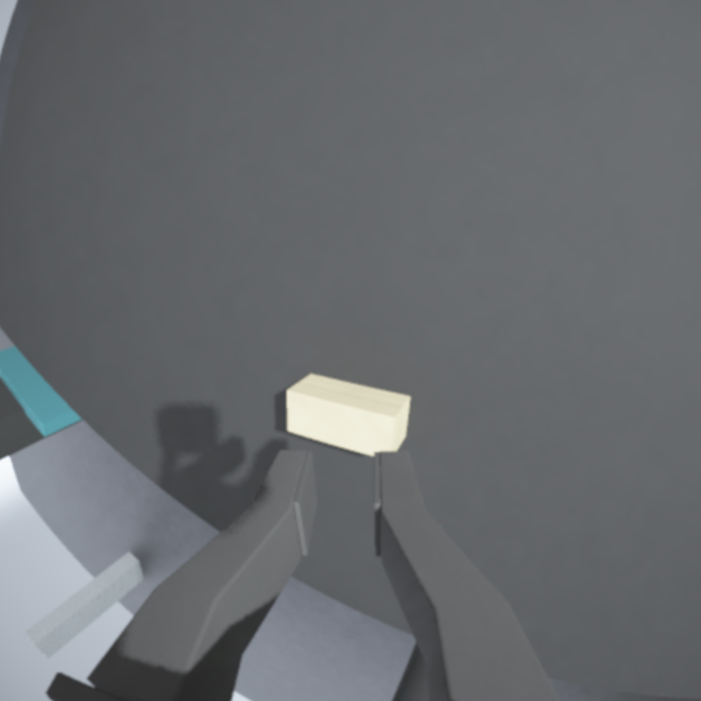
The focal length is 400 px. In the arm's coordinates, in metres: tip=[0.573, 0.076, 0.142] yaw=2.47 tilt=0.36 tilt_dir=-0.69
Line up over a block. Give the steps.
Block: pixel (348, 414)
Going straight down, the gripper lands at: (433, 358)
Offset right in the image ≈ -0.041 m
Offset up in the image ≈ -0.027 m
Image right, in the arm's axes = (cos(yaw), sin(yaw)) = (cos(2.47), sin(2.47)) = (-0.783, 0.622)
Image up, in the arm's axes = (-sin(yaw), cos(yaw)) = (-0.622, -0.783)
Move = offset right × image right + offset up × image up = -0.041 × (-0.783, 0.622) + (-0.027) × (-0.622, -0.783) = (0.049, -0.004) m
Target = tip + move = (0.573, 0.076) + (0.049, -0.004) = (0.622, 0.072) m
Distance to move = √(0.049² + (-0.004)²) = 0.049 m
Already lined up (within 0.02 m)? 0.049 ≥ 0.02, so no
